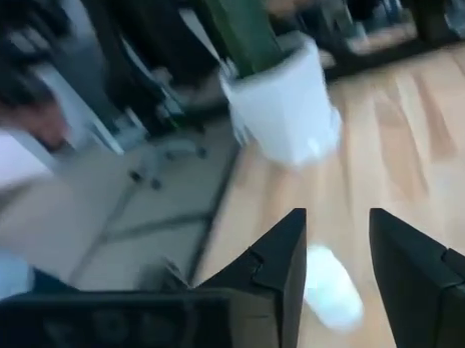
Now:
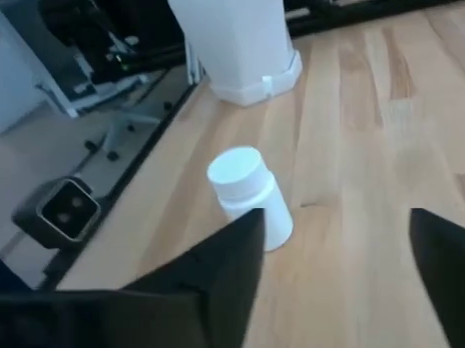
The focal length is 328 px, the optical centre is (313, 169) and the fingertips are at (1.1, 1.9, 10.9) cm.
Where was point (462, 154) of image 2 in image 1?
out of view
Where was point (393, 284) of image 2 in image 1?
out of view
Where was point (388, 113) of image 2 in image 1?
[432, 178]
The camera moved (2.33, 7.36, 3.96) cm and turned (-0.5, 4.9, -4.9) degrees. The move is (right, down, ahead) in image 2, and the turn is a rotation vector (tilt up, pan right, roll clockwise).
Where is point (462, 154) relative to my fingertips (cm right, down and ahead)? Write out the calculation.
Same point in image 1: out of view, so can't triangulate
Depth by eye ≈ 26.4 cm
Right of the camera = (x − centre x) × depth / focal length = (462 − 313) × 26.4 / 328 = 12.0 cm
Down from the camera = (y − centre y) × depth / focal length = (154 − 169) × 26.4 / 328 = -1.2 cm
From the fingertips = (right, down, depth) − fingertips = (12.0, -1.2, 26.4) − (1.1, 1.9, 10.9) = (10.9, -3.1, 15.5) cm
Between the fingers? no
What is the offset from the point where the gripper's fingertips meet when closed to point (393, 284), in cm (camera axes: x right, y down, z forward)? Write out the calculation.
Same point in image 1: out of view, so can't triangulate
Depth by eye ≈ 19.6 cm
Right of the camera = (x − centre x) × depth / focal length = (393 − 313) × 19.6 / 328 = 4.8 cm
Down from the camera = (y − centre y) × depth / focal length = (284 − 169) × 19.6 / 328 = 6.9 cm
From the fingertips = (right, down, depth) − fingertips = (4.8, 6.9, 19.6) − (1.1, 1.9, 10.9) = (3.7, 5.0, 8.7) cm
Between the fingers? no
